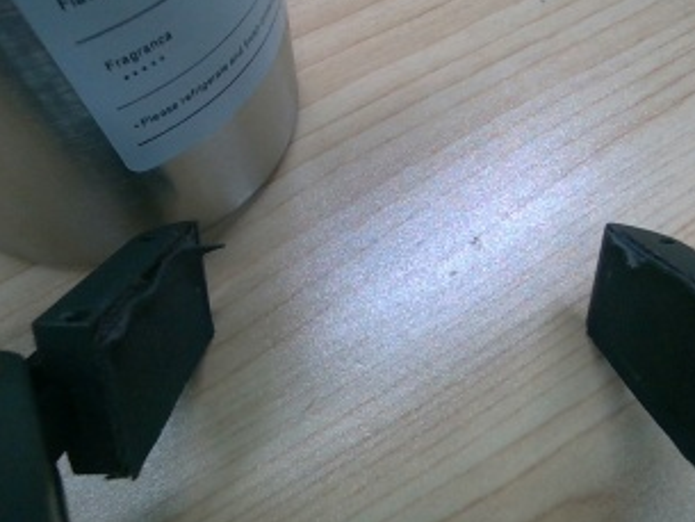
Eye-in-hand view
1. Which has the lower depth value, point (664, 176) or point (169, 270)? Use a full sentence.
Looking at point (664, 176) and point (169, 270), what sits nearer the lens is point (169, 270).
2. How far into the scene is the canister located at (69, 112), counting from the camera? Measure in cm. A rough figure will do. Use a full sentence.
The canister located at (69, 112) is at a depth of 7 centimeters.
3. how far between the canister located at (69, 112) and point (23, 372)
Measure in cm. A rough figure will do. Use a full sentence.
The 3D distance between the canister located at (69, 112) and point (23, 372) comes to 4 centimeters.
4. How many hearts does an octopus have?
An octopus has three hearts.
5. What distance is point (23, 372) from the camera at? Measure in cm. A rough figure will do. Use a full sentence.
Point (23, 372) has a depth from the camera of 6 centimeters.
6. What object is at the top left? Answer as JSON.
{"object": "metal canister with a label"}
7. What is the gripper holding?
Nothing, it's empty
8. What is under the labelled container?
The labelled container is on a light wood-grain surface.
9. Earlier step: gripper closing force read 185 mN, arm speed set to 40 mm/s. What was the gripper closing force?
185 mN
